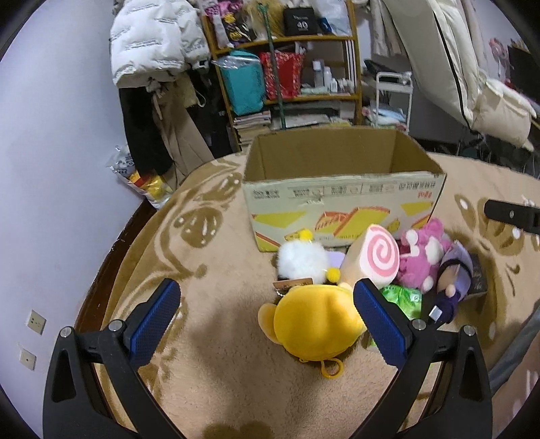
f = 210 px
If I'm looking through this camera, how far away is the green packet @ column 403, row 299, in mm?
About 181 mm
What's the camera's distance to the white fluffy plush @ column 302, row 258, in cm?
About 21 cm
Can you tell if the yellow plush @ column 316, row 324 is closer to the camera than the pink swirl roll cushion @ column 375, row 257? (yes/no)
Yes
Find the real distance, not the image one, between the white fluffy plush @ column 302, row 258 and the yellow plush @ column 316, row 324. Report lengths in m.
About 0.07 m
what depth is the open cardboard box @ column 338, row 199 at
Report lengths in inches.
About 8 in
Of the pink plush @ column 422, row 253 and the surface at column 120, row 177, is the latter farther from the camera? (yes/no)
Yes
